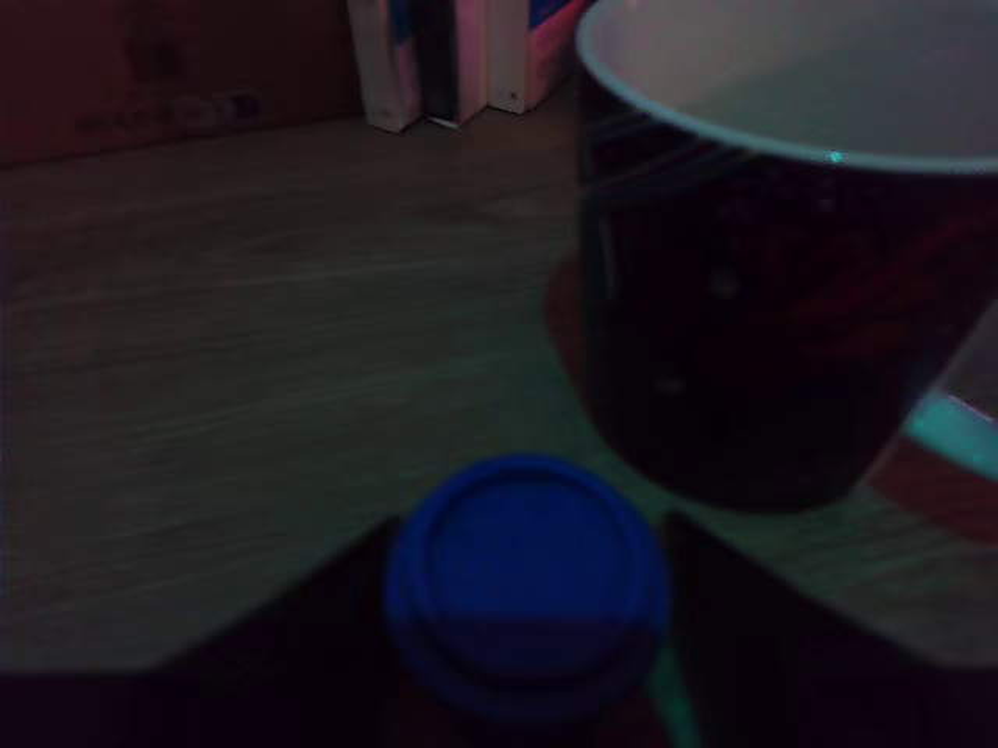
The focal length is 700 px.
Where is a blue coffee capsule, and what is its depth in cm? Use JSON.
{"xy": [529, 571], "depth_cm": 9.0}
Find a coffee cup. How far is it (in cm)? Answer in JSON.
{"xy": [764, 312], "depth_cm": 10.3}
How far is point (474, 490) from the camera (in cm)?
9.6
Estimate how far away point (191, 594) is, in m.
0.131
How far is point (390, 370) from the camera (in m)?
0.172
